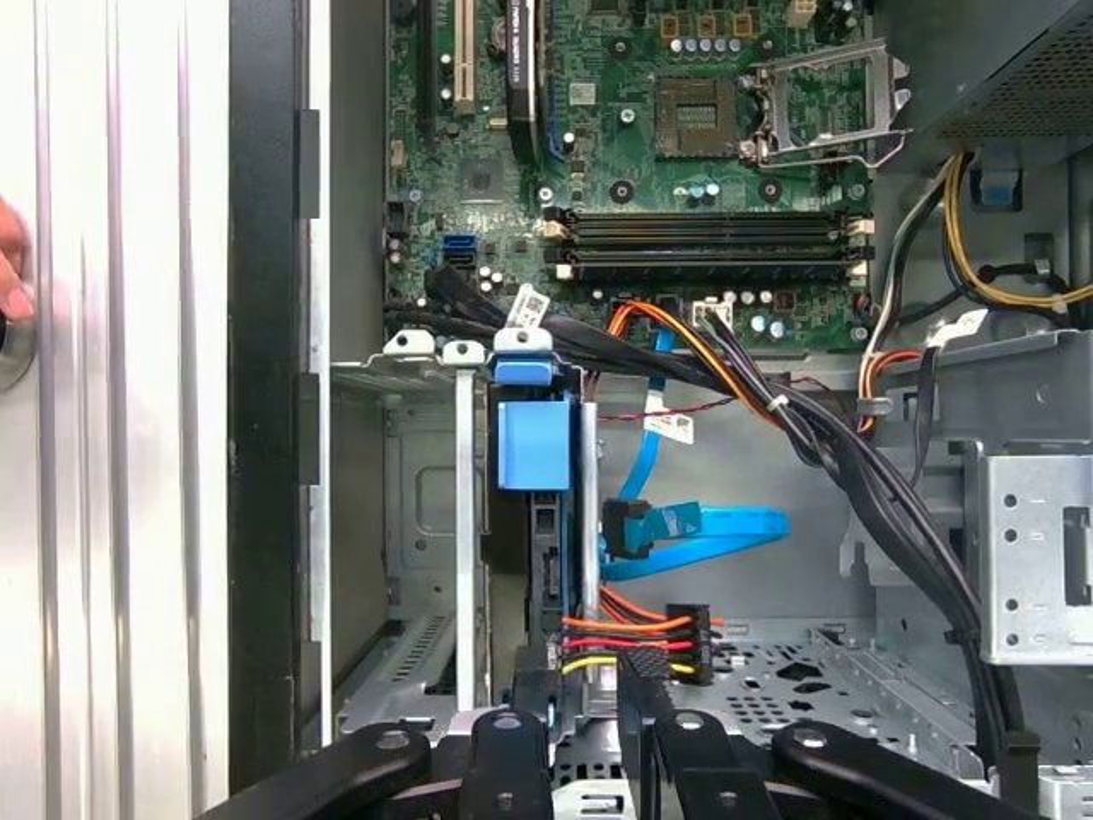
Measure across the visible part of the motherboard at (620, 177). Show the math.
Physical size ~ 24.6 cm
Edge pixels: (388, 177), (868, 177)
Size in the image = 868 - 388 = 480 px
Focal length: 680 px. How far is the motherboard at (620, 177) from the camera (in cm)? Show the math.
Distance from the camera = focal length * physical size / size in the image = 680 * 24.6 / 480 = 34.9 cm
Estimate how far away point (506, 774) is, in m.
0.096
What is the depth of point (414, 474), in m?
0.361
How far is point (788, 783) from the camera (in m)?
0.106
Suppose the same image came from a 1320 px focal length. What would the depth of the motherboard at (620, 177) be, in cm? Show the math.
Distance from the camera = focal length * physical size / size in the image = 1320 * 24.6 / 480 = 67.7 cm
